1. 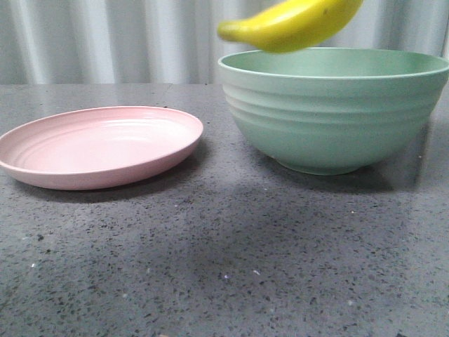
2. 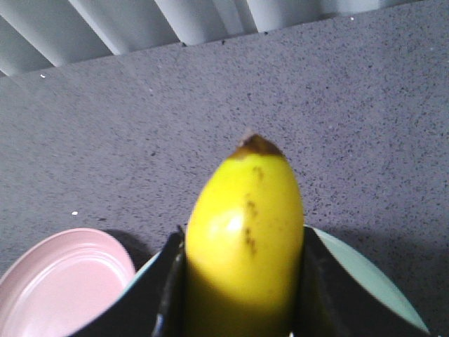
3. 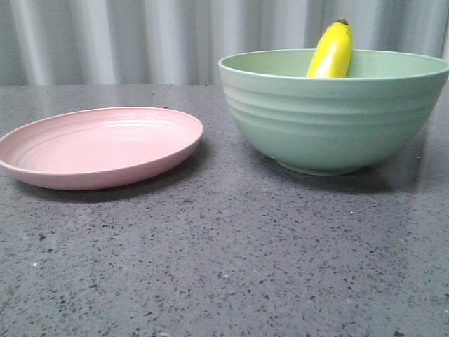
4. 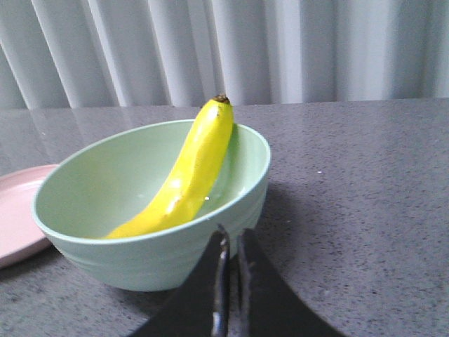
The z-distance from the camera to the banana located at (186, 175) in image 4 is 328 mm.
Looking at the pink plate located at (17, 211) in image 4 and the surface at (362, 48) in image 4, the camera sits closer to the pink plate located at (17, 211) in image 4.
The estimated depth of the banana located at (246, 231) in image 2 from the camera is 85 mm.
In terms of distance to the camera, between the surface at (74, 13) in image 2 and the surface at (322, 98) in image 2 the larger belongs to the surface at (74, 13) in image 2.
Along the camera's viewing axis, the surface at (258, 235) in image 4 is 339 mm out.
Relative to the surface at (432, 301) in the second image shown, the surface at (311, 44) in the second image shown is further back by 182 mm.
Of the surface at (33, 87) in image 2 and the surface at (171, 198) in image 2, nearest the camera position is the surface at (171, 198) in image 2.
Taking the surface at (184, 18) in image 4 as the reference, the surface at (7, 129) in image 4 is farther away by 116 mm.
